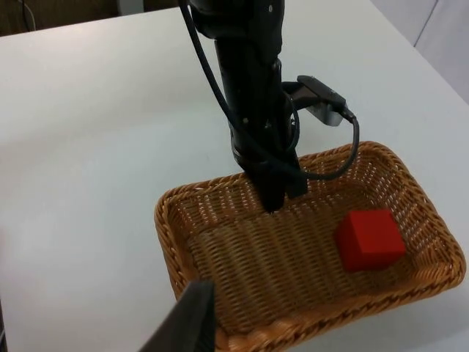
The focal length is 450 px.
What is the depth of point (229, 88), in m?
0.39
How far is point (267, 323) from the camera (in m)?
0.46
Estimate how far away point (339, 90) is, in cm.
68.7
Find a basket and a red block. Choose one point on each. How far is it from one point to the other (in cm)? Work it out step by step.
Basket: pixel (286, 291), depth ~ 48.0 cm
Red block: pixel (368, 240), depth ~ 46.3 cm
Offset across the image ~ 10.1 cm
Depth offset = 48.0 - 46.3 = 1.7 cm
Total distance = sqrt(offset across the image**2 + depth offset**2) = sqrt(10.1**2 + 1.7**2) = 10.2 cm
